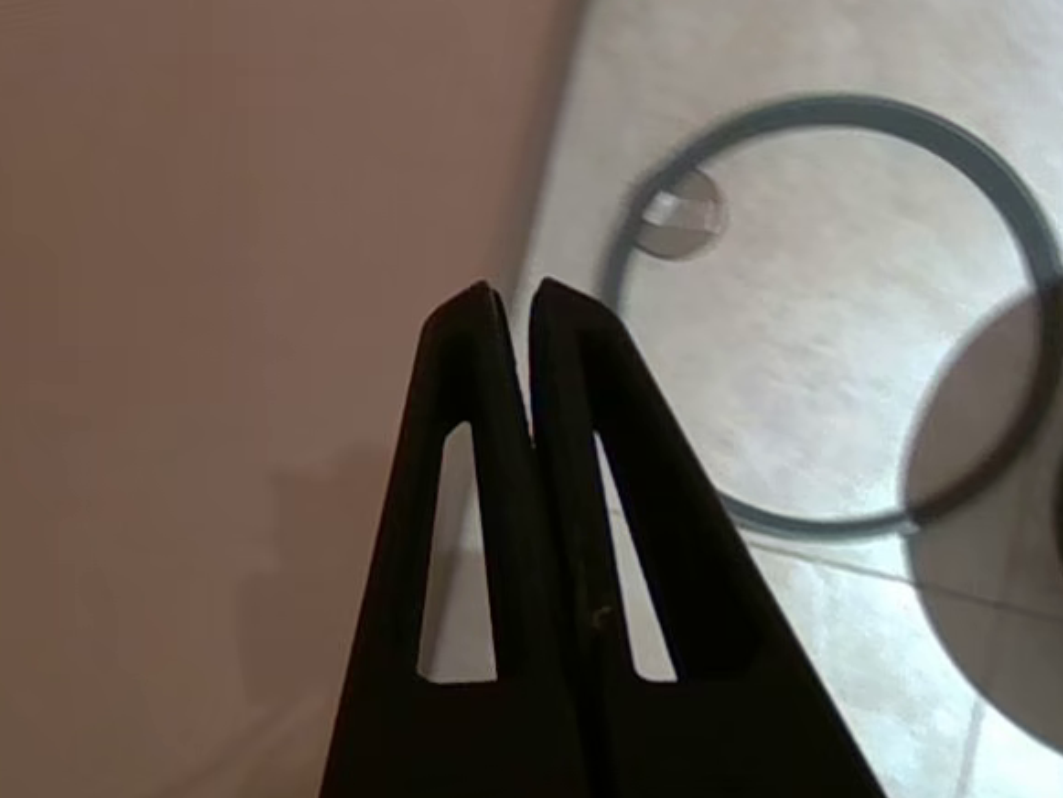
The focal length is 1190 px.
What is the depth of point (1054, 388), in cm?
66.8
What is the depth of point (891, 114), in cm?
71.7
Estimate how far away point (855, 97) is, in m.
0.723
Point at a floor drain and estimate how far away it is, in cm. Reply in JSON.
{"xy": [683, 216], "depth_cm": 73.1}
